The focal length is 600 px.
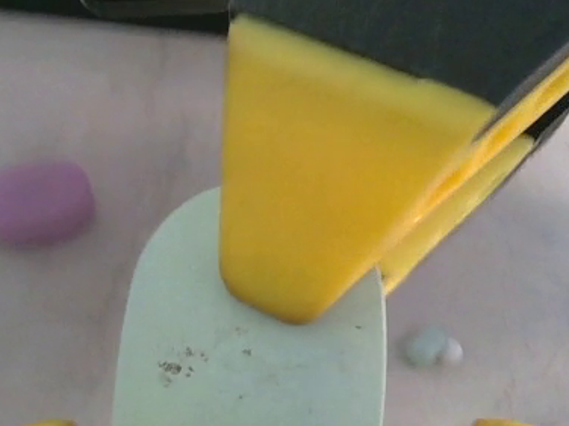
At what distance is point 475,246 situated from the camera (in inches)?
13.34

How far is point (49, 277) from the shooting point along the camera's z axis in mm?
306

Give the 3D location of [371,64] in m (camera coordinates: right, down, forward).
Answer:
(0.010, -0.017, 0.068)

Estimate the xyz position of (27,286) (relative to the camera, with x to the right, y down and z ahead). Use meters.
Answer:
(-0.132, 0.038, 0.302)

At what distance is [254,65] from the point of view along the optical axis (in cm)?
7.1

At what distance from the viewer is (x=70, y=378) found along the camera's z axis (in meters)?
0.274

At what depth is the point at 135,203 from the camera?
33.9cm

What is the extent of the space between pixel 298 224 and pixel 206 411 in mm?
30

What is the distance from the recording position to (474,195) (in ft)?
0.397

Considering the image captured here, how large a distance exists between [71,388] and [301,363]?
0.728ft

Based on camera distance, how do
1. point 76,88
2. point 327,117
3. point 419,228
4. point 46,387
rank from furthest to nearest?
point 76,88 > point 46,387 > point 419,228 > point 327,117

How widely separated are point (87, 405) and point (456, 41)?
25.1 centimetres

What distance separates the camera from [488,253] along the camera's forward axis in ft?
1.104

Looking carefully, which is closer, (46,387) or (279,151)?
(279,151)

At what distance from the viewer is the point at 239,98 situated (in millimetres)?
73

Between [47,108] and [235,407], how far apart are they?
346mm

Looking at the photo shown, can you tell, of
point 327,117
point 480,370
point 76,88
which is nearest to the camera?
point 327,117

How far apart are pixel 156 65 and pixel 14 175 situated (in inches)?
5.56

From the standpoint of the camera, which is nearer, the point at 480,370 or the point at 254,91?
the point at 254,91

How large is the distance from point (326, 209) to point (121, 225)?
27.2cm

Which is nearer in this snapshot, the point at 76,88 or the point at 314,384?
the point at 314,384

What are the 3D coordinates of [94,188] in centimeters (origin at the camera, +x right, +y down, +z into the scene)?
(-11.1, -1.4, 34.4)

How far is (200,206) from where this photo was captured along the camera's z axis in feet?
0.302
